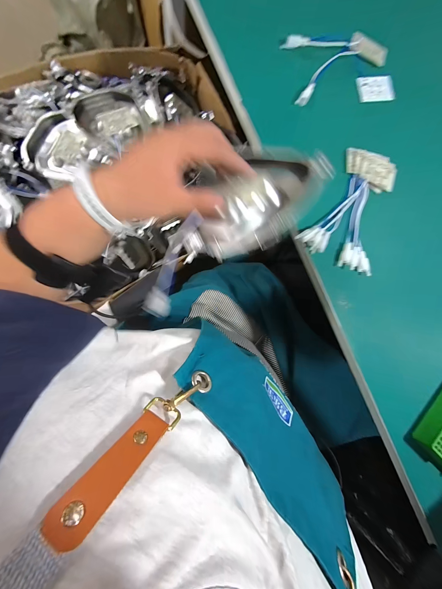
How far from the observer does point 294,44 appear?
0.322m

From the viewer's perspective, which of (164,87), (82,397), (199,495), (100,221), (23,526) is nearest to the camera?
(23,526)

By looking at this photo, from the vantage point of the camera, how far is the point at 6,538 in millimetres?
88

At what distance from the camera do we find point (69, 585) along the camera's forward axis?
3.45 inches

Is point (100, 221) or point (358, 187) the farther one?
point (358, 187)

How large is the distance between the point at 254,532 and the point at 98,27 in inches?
48.93

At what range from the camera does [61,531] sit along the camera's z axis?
0.313 ft

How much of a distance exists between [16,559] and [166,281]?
42.2 centimetres

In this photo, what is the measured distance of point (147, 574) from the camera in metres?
0.102

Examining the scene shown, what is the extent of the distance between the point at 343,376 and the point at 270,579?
359mm

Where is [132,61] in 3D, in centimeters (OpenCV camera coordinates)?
(-22.7, -59.3, 54.2)

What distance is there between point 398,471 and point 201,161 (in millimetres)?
514

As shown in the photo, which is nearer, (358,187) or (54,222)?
(54,222)

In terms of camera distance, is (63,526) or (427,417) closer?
(63,526)

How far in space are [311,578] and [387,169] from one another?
0.488 m

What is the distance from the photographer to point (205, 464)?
15.5 centimetres

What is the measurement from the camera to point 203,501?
13.7 cm

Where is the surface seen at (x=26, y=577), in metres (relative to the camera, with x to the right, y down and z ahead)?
(-0.075, 0.109, 0.083)

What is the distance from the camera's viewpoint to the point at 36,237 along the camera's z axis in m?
0.197

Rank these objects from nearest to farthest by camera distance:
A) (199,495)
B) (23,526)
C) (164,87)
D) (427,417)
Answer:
(23,526)
(199,495)
(427,417)
(164,87)

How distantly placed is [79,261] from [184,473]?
216mm

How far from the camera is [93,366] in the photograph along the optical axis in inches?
7.78

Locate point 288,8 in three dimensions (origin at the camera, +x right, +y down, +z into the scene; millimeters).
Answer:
(180, -763, 572)
